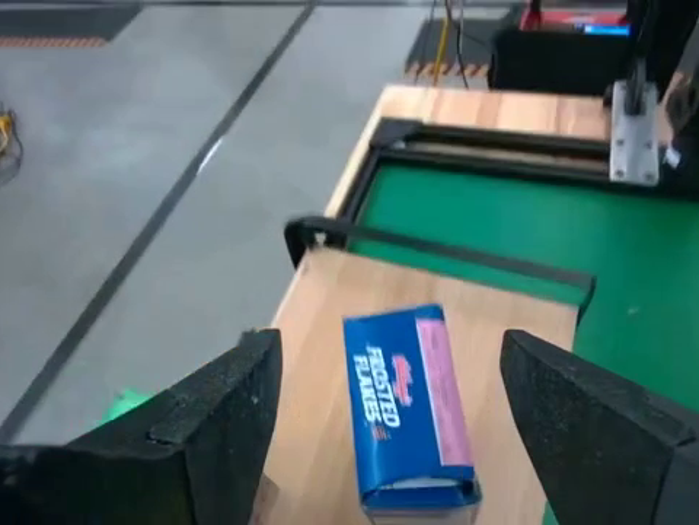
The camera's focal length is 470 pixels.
the blue box @ (407, 409) depth value (centimetres)	16.7
est. distance the blue box @ (407, 409) to the spot at pixel (657, 251) (centimetres)	45.5
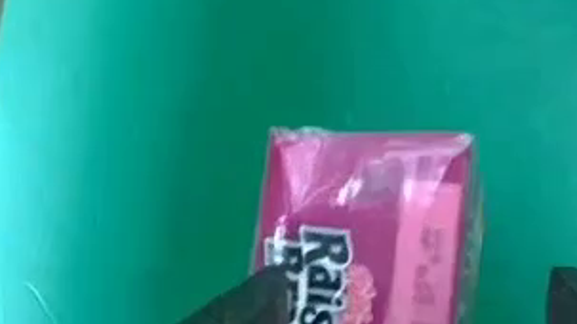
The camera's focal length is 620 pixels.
the pink box @ (372, 309) depth value (centimetres)	11.8
est. distance the spot at pixel (204, 69) to the pink box @ (372, 309) (centimetres)	18.2
